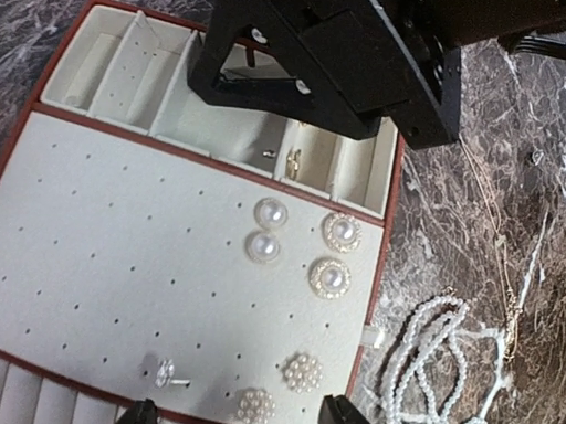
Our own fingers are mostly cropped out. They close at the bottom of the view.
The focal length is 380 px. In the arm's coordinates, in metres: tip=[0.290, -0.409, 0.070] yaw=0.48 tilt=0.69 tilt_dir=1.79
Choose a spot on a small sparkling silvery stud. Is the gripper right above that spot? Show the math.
Small sparkling silvery stud: at (257, 406)
Where the gripper would land: (222, 393)
Offset right in the picture: about 0.012 m
Offset up in the picture: about -0.005 m
Picture right, in the arm's axes = (cos(yaw), sin(yaw)) = (cos(0.48), sin(0.48)) = (0.887, 0.462)
Picture up, in the arm's axes = (-sin(yaw), cos(yaw)) = (-0.462, 0.887)
Move = offset right * picture right + offset up * picture up = 0.012 * (0.887, 0.462) + (-0.005) * (-0.462, 0.887) = (0.013, 0.001) m
Target = tip + move = (0.290, -0.409) + (0.013, 0.001) = (0.303, -0.408) m
Length of the move = sqrt(0.013^2 + 0.001^2) = 0.013 m
Lined up (within 0.02 m)? 0.013 < 0.02, so yes
